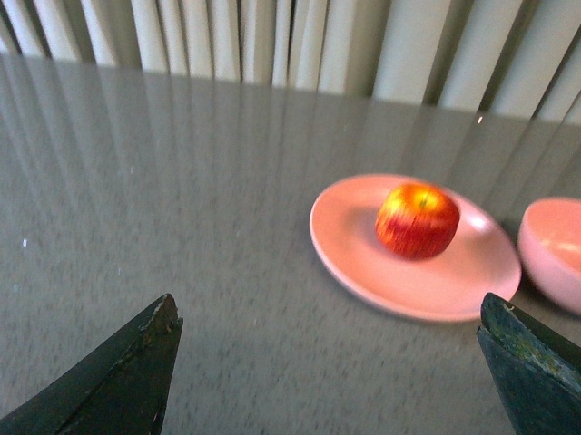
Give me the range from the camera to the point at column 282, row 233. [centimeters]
36.8 cm
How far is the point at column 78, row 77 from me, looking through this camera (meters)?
0.655 m
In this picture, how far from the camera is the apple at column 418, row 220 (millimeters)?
303 mm
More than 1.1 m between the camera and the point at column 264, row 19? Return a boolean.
false
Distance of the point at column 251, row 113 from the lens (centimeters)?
59.9 cm
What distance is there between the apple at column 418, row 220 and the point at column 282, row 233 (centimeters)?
13.2 cm
